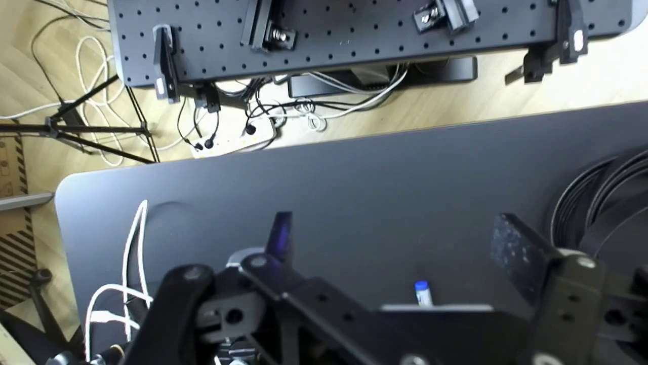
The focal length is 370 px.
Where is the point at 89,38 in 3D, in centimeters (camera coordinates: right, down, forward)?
(-92.8, -57.3, 145.8)

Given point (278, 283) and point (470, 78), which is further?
point (470, 78)

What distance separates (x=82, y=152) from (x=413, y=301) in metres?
1.543

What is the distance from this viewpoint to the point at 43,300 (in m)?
1.539

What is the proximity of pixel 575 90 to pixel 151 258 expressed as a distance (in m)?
1.252

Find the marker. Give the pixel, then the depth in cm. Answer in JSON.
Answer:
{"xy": [423, 294], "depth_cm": 49.1}

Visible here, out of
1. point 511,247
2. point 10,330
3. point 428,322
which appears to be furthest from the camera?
point 10,330

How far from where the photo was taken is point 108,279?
2.006 ft

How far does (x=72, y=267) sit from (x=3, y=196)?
4.260ft

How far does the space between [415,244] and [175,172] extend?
36.7 cm

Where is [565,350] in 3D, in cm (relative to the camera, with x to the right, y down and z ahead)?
(4.7, 3.2, 7.2)

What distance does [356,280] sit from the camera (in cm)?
52.9

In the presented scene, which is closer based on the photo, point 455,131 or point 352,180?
point 455,131

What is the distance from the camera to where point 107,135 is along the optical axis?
148.0 centimetres

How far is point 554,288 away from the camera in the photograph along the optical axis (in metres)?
0.096

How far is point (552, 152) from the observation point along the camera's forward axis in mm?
457

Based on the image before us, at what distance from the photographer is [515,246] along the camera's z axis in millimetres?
141

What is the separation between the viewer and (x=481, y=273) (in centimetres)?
49.3
